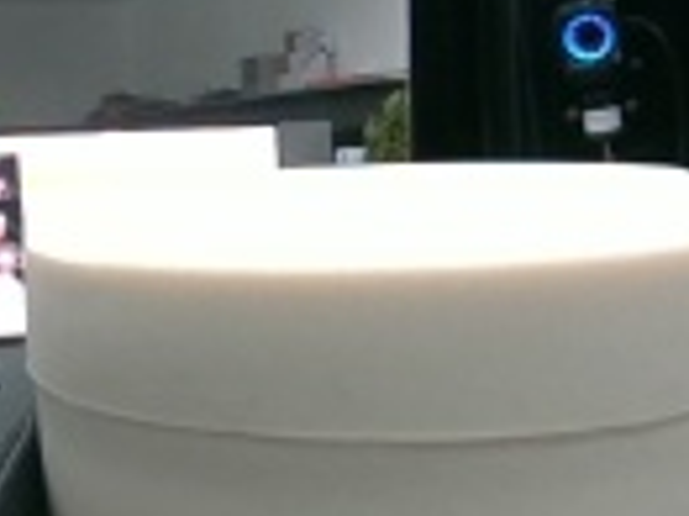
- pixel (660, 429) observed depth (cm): 6.4
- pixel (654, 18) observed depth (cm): 118.9
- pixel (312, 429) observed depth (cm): 6.1
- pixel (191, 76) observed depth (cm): 599.6
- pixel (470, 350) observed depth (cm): 6.0
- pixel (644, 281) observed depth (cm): 6.2
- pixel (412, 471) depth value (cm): 6.1
